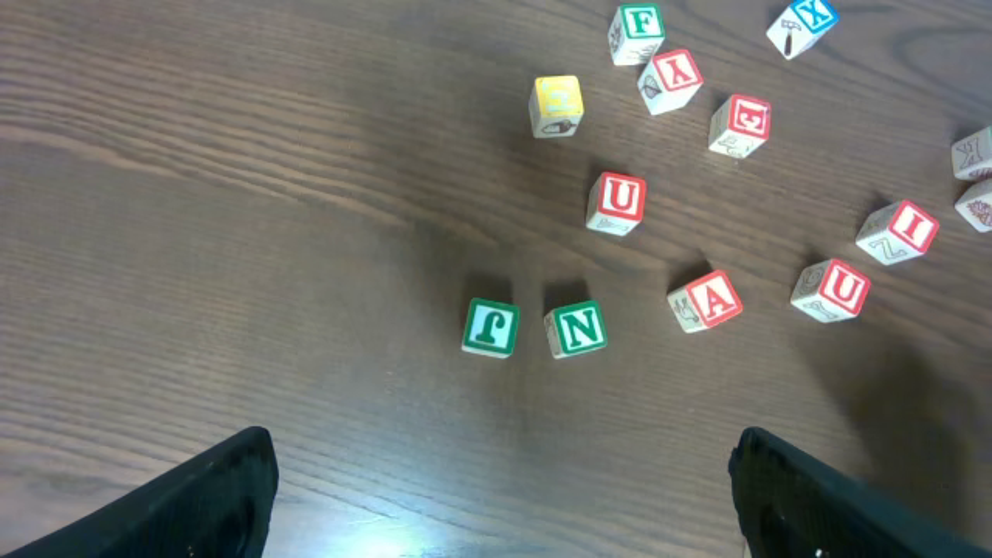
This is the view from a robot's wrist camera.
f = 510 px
Q1. Give the distance from the end effector fingertips to the block at x=901, y=230. Give it in centimetres.
A1. 37.9

Q2. relative position of the yellow-topped cube wrt fingertips in gripper coords
Give it in centimetres. Positive means left and down and forward.
A2. -3.8, -2.7, 28.8

